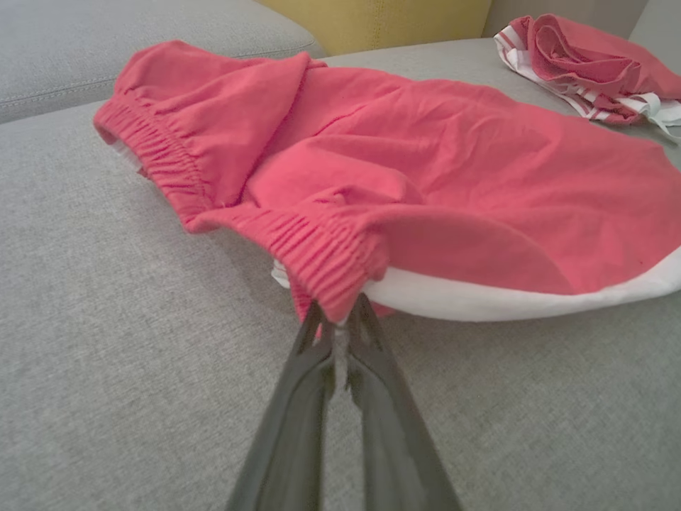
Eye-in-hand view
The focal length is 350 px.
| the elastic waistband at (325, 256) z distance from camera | 90 millimeters |
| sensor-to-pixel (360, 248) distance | 92 millimeters |
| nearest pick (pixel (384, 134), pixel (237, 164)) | pixel (237, 164) |
